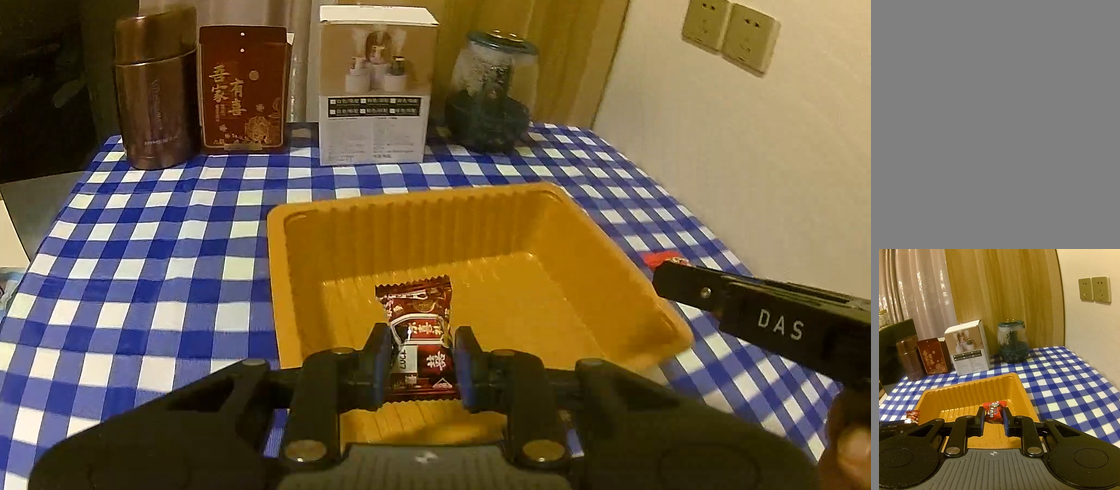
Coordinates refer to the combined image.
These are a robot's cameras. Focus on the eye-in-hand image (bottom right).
- Distance of the red candy near (x=995, y=412) from the lens?
a: 0.05 metres
b: 0.08 metres
c: 0.14 metres
d: 0.23 metres
- c
- Distance of the spot at pixel (x=968, y=336) from the lens?
a: 0.28 metres
b: 0.47 metres
- b
- Distance of the spot at pixel (x=880, y=417) from the lens?
a: 0.34 metres
b: 0.59 metres
- a
- Distance of the spot at pixel (x=936, y=302) from the lens?
a: 9.17 metres
b: 2.45 metres
c: 4.74 metres
d: 1.27 metres
- d
- Distance of the spot at pixel (x=923, y=370) from the lens?
a: 0.15 metres
b: 0.30 metres
c: 0.57 metres
d: 1.11 metres
- c
- Distance of the spot at pixel (x=1023, y=268) from the lens?
a: 1.35 metres
b: 0.49 metres
c: 0.81 metres
- b
- What is the depth value of the spot at pixel (x=942, y=306)?
a: 1.30 metres
b: 2.63 metres
- a
- Give me the range from the camera to the spot at pixel (x=925, y=321).
a: 1.33 metres
b: 0.63 metres
c: 1.93 metres
d: 0.92 metres
- a
